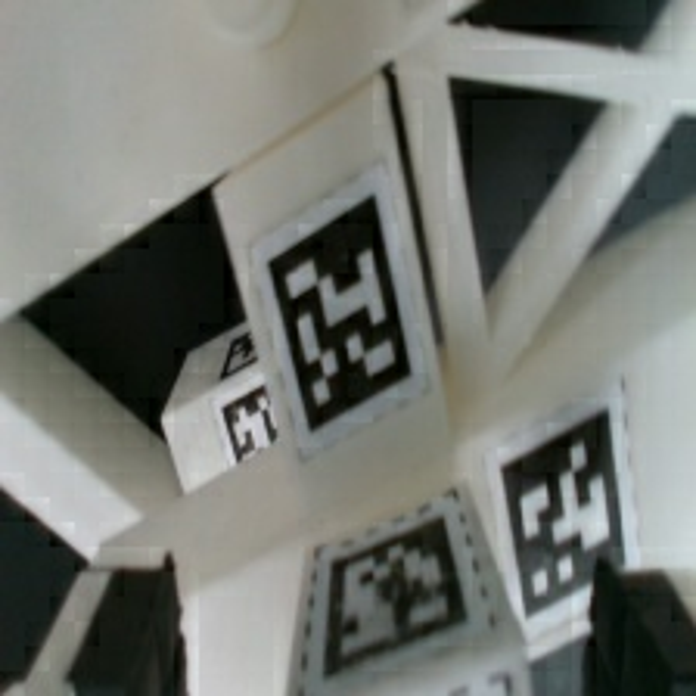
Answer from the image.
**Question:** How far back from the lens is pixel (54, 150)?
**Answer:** 83 mm

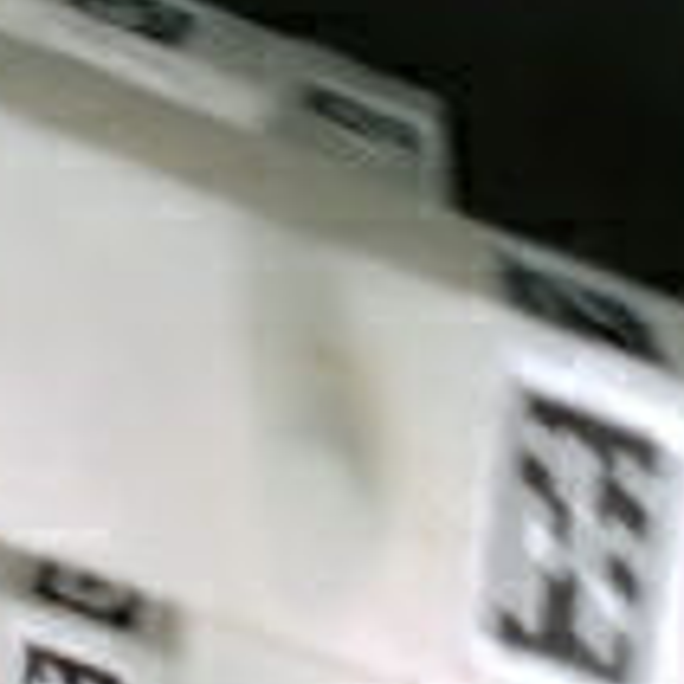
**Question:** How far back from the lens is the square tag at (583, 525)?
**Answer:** 126 mm

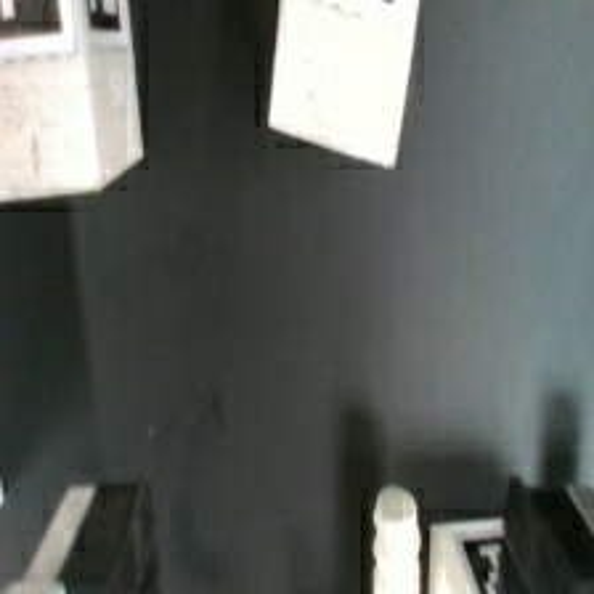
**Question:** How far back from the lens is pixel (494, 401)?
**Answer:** 144 mm

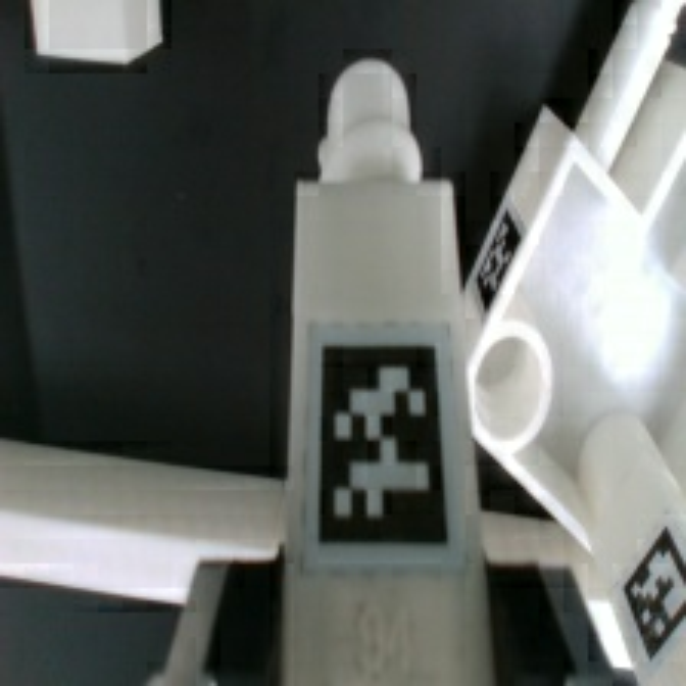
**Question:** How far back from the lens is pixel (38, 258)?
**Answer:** 213 mm

